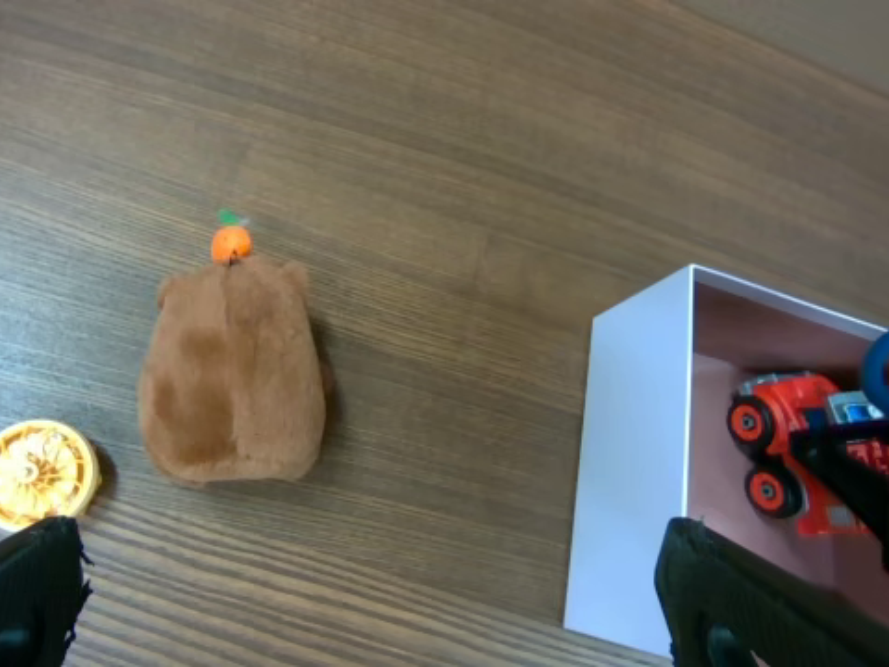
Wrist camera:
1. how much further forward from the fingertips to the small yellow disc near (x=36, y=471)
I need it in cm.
14.6 cm
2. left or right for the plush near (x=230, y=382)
left
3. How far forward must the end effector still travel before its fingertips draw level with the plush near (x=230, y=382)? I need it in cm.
14.6 cm
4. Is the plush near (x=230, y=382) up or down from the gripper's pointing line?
down
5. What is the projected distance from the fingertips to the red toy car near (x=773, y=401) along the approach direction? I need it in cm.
23.9 cm
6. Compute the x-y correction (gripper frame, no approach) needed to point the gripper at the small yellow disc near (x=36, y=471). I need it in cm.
15.4 cm to the left; 10.3 cm down
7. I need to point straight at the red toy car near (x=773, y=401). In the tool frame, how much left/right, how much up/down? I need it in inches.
9.6 in to the right; 4.9 in down
